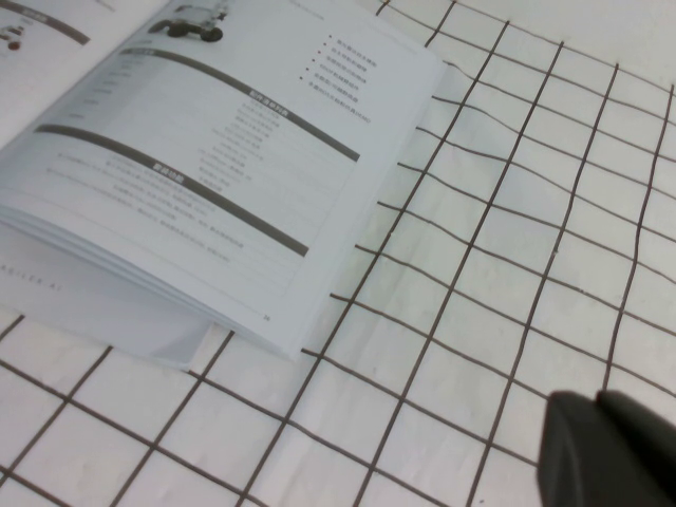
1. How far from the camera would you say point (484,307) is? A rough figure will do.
372 mm
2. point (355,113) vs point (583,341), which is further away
Point (355,113)
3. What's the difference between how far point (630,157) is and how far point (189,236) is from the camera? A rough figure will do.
117 mm
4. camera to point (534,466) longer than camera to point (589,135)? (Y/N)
N
